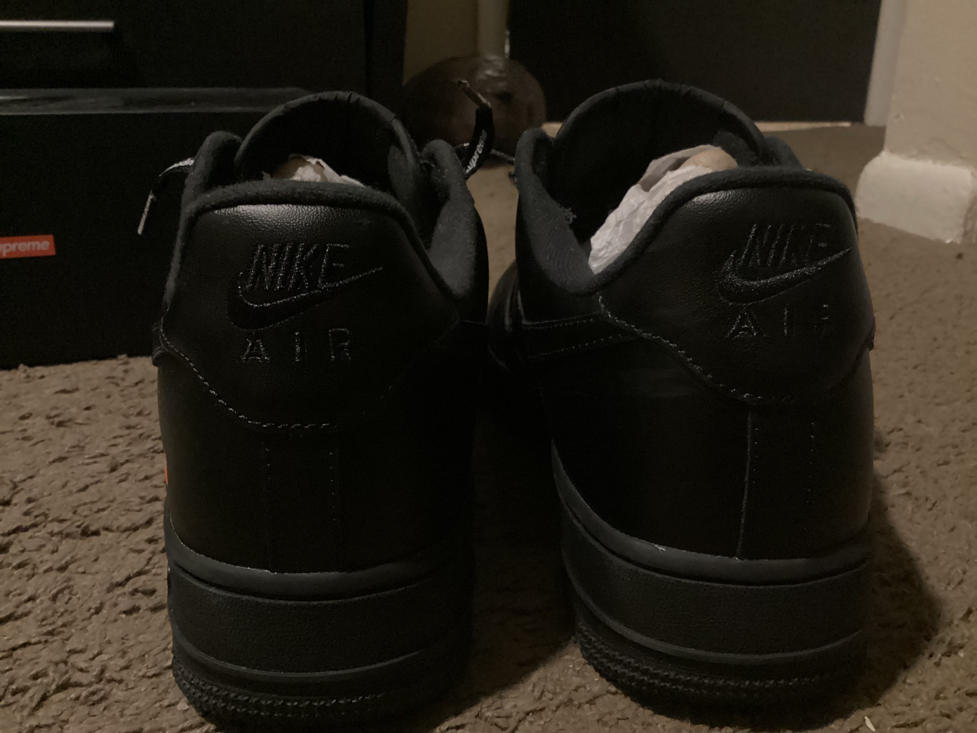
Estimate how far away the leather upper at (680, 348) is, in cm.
32.5
